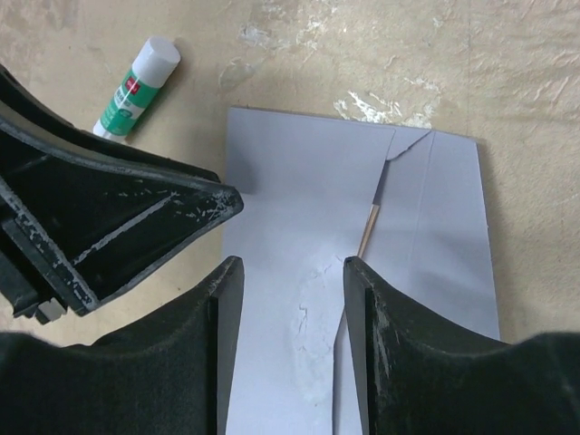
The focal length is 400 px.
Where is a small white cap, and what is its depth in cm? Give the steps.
Location: (158, 59)
Edge pixels: (141, 81), (169, 42)
Apparent size = sqrt((169 - 141)^2 + (81 - 42)^2) = 48 px
Real size: about 2.7 cm
Distance from the camera = focal length * real size / apparent size = 400 * 2.7 / 48 = 22.5 cm
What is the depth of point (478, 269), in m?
0.161
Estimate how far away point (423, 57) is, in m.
0.158
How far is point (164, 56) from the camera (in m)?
0.220
